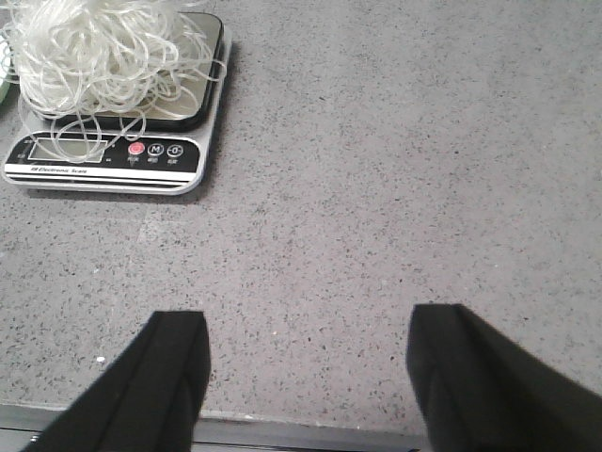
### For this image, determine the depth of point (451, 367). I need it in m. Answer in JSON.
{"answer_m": 0.086}

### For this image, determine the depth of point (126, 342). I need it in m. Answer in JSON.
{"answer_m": 0.292}

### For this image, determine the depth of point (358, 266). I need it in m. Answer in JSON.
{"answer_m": 0.324}

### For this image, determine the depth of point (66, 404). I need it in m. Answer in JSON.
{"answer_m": 0.271}

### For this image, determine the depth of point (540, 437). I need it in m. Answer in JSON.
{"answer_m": 0.069}

